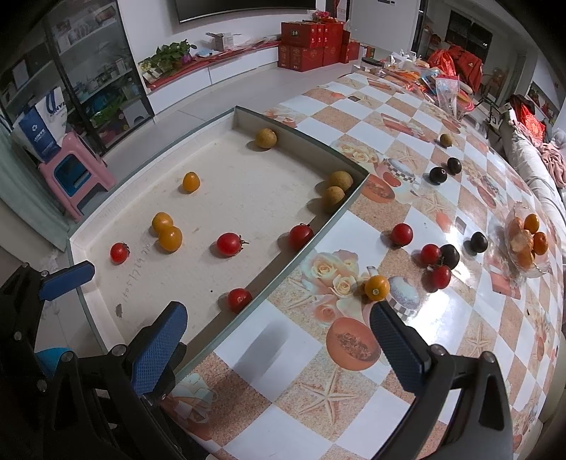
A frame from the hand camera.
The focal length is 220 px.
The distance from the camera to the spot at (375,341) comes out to 15.7 cm.
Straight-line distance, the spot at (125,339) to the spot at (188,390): 7.5 cm.
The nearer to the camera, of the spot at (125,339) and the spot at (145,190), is the spot at (125,339).
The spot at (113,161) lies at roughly 110.8 cm from the camera.
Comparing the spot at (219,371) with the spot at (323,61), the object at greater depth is the spot at (323,61).
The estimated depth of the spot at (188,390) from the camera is 13.4 cm.
